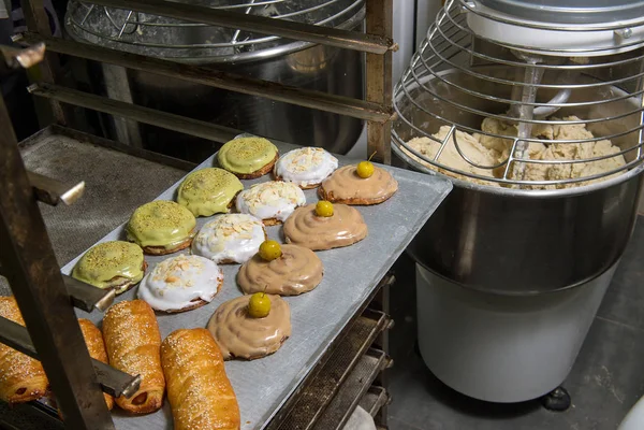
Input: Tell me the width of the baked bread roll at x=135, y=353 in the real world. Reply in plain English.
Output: 2.2 inches wide.
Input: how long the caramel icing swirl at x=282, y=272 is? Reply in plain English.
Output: 4.0 inches or so.
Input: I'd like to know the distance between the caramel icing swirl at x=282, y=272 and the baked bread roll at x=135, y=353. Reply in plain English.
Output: Straight line: 7.8 inches.
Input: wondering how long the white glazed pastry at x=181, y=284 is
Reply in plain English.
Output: I'd guess 3.9 inches.
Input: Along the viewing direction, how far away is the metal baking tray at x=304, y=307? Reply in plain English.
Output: 46.5 inches from the camera.
